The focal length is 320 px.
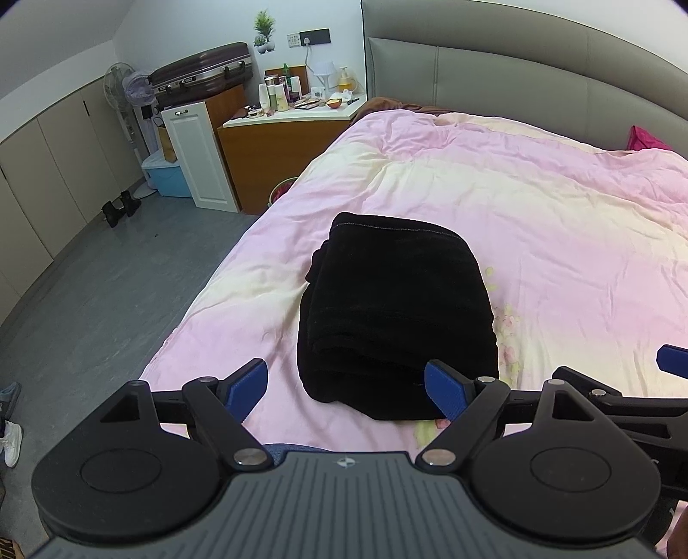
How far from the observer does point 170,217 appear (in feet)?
6.881

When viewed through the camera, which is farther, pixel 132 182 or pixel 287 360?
pixel 132 182

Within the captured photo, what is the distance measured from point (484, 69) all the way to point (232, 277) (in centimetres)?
129.4

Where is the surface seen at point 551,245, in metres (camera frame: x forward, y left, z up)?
(0.544, -0.427, 0.080)

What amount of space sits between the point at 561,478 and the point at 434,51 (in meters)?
1.527

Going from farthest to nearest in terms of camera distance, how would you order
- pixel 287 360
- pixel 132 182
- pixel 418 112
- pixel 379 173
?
pixel 132 182, pixel 418 112, pixel 379 173, pixel 287 360

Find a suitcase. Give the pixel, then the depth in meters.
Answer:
(202,82), 1.364 meters

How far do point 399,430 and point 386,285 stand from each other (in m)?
0.193

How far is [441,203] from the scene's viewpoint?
0.685 meters

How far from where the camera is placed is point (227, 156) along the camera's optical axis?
163.9 centimetres

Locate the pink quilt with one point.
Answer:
[538,241]

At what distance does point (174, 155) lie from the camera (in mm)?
1880

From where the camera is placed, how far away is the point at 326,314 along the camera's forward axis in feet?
1.236

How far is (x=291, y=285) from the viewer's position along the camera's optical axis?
535 millimetres

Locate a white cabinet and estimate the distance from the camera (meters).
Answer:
(198, 159), 1.740 meters

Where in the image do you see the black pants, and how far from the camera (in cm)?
[398, 310], 37.3 cm

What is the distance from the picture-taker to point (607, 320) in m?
0.415

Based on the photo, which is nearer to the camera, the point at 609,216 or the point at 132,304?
the point at 609,216

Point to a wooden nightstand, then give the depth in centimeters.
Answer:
(284, 146), 146.8 centimeters

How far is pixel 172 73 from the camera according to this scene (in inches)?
53.58

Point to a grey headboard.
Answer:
(516, 82)

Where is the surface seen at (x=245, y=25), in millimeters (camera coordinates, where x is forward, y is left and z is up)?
(1403, 629, 1632)

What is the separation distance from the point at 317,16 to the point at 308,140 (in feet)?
2.654
